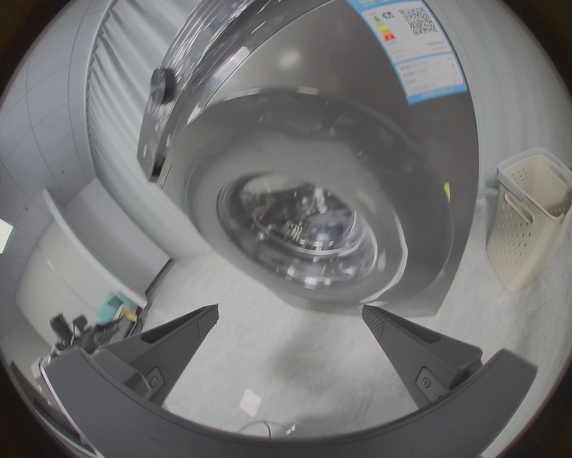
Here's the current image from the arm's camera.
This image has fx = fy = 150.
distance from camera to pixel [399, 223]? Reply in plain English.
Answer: Pixel [399, 223] sits 7.1 in from the camera.
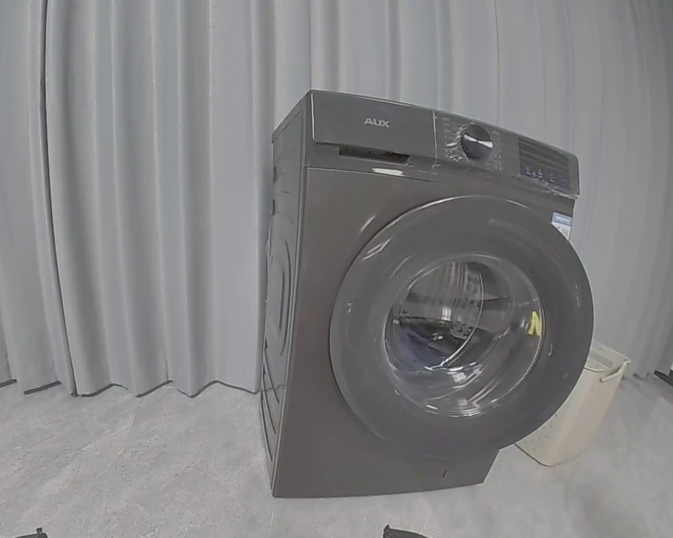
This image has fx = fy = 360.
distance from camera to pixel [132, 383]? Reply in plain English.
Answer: Pixel [132, 383] sits 40.2 in from the camera.
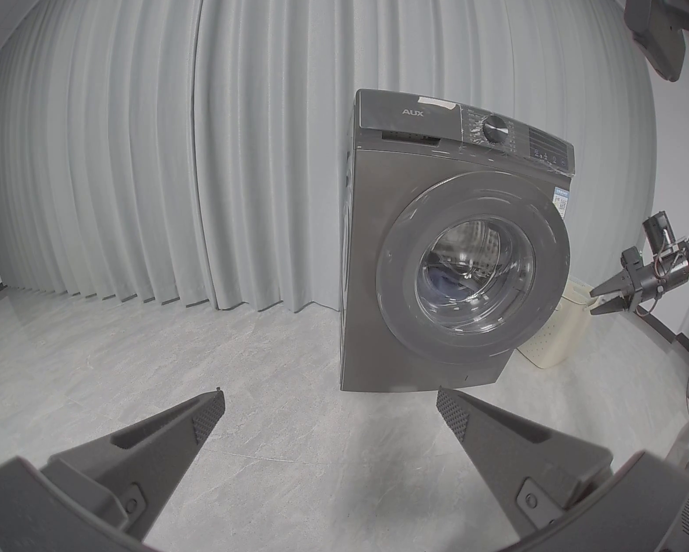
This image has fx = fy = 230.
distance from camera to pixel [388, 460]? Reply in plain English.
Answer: Pixel [388, 460] sits 20.3 in from the camera.
